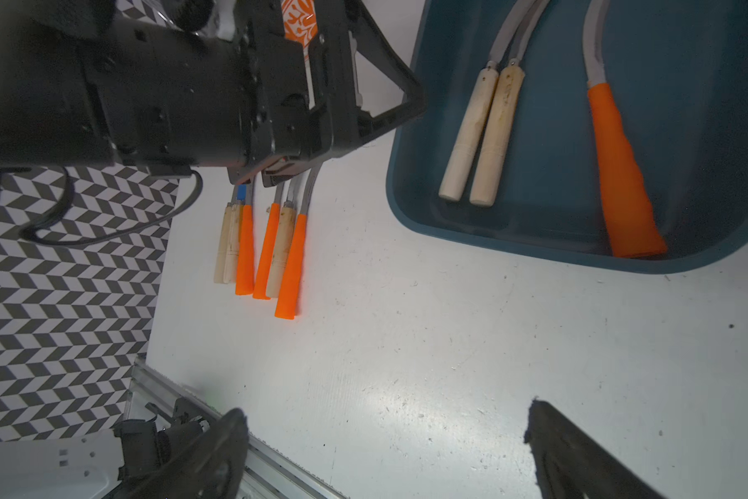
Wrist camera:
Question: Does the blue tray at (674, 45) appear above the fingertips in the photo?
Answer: Yes.

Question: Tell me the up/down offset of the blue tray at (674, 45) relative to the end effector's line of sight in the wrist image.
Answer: 0.128 metres up.

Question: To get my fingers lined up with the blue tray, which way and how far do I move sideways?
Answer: 0.245 metres right.

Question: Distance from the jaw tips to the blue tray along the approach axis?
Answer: 0.209 metres.

